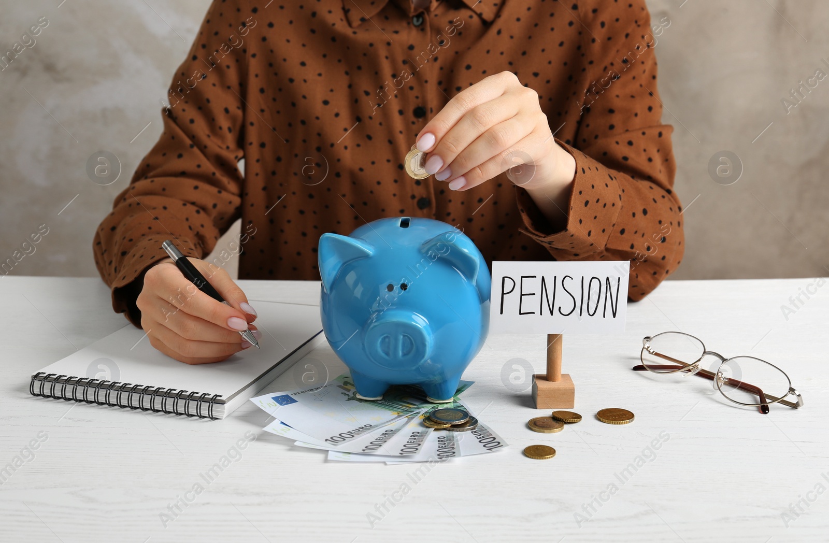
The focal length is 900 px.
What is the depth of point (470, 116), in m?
0.633
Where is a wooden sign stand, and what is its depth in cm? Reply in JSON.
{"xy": [553, 381], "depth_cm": 66.1}
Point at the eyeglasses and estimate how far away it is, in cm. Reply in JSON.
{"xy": [724, 376], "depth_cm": 69.5}
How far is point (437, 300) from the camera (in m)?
0.610
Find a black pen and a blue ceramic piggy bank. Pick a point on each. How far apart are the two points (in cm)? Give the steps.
Black pen: at (200, 282), depth ≈ 73.7 cm
Blue ceramic piggy bank: at (404, 303), depth ≈ 60.5 cm
Difference in the image plane ≈ 16.9 cm
Depth difference = 73.7 - 60.5 = 13.2 cm
Distance = sqrt(difference in the image plane^2 + depth difference^2) = sqrt(16.9^2 + 13.2^2) = 21.4 cm
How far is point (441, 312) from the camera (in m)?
0.610
